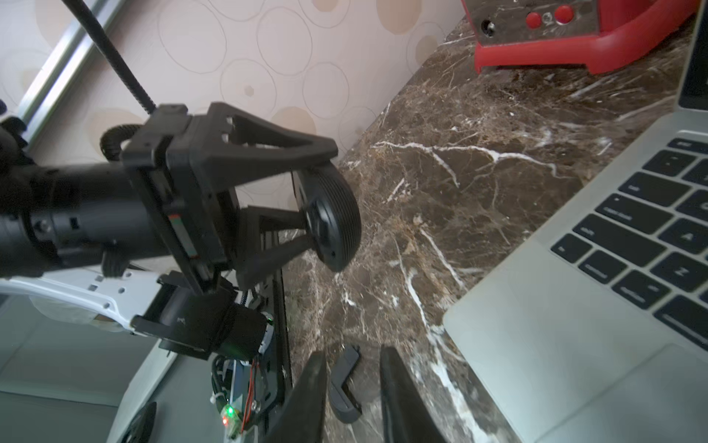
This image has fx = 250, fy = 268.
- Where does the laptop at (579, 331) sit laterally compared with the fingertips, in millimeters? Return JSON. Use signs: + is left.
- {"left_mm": -133}
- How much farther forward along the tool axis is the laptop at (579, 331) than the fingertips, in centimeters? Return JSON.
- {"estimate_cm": 4.2}
